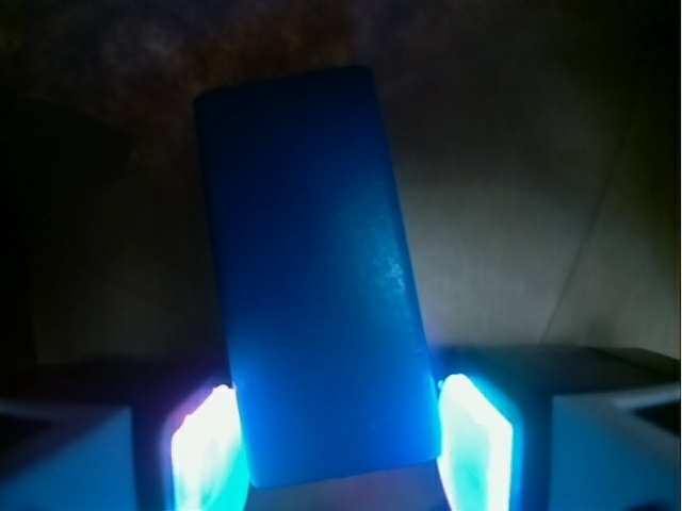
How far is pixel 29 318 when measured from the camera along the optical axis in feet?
0.232

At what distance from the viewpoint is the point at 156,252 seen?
0.070 meters

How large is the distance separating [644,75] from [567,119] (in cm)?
2.4

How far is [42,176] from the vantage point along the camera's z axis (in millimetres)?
66

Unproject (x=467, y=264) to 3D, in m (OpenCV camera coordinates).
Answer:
(0.028, 0.001, 0.067)

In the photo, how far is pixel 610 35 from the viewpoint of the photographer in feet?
0.221

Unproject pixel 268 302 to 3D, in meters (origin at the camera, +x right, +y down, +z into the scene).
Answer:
(-0.010, 0.007, 0.060)

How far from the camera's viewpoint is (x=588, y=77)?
0.223 ft

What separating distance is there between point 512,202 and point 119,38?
7.6cm

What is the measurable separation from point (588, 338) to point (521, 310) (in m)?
0.015

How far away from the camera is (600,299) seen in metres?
0.065

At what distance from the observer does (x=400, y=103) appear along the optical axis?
6.9cm

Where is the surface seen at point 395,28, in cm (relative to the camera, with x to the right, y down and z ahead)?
(1.4, -4.4, 6.4)

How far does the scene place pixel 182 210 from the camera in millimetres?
70

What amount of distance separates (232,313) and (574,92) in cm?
8.1

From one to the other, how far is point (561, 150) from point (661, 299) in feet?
0.120

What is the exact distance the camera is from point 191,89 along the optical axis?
0.063m
